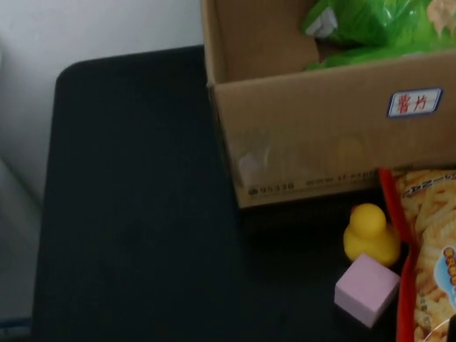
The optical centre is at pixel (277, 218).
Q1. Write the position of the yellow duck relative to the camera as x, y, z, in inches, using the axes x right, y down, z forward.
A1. (3.0, 0.6, 17.2)

